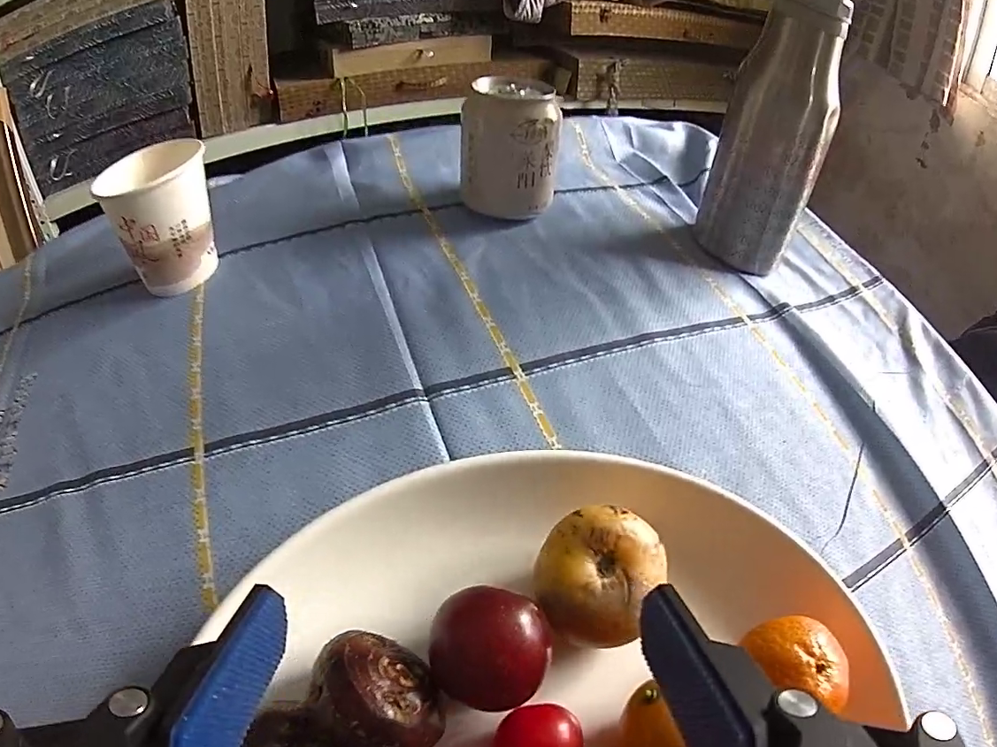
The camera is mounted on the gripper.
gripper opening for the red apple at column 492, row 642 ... 34 mm
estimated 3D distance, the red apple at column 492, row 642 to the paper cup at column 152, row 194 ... 279 mm
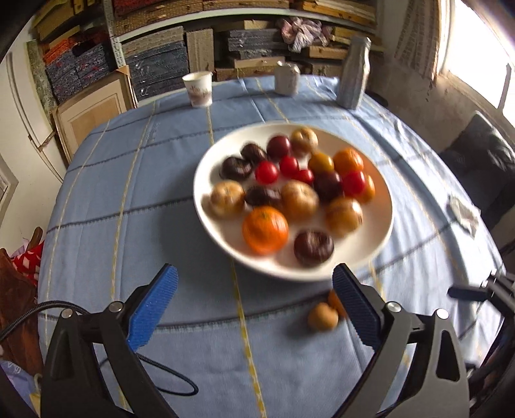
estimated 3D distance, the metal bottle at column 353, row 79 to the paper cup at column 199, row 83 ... 373 mm
